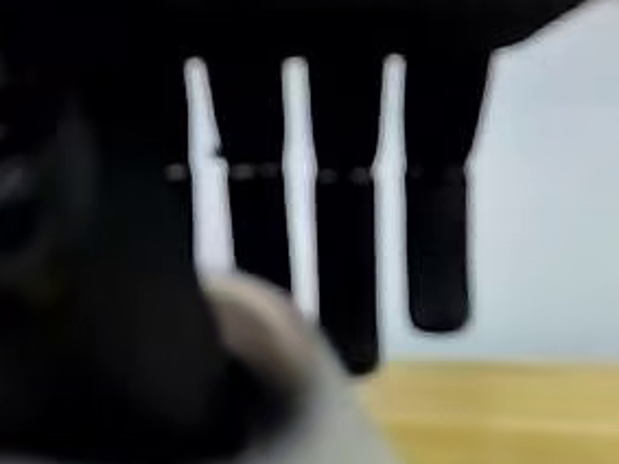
3D dist the spot at pixel (51, 182) to the spot at pixel (311, 368):
40 mm
the spot at pixel (392, 423) distance to camera:
206 mm
the spot at pixel (270, 462) depth value:
70 mm
the spot at pixel (311, 368)/the spot at pixel (425, 316) closer to camera:
the spot at pixel (311, 368)
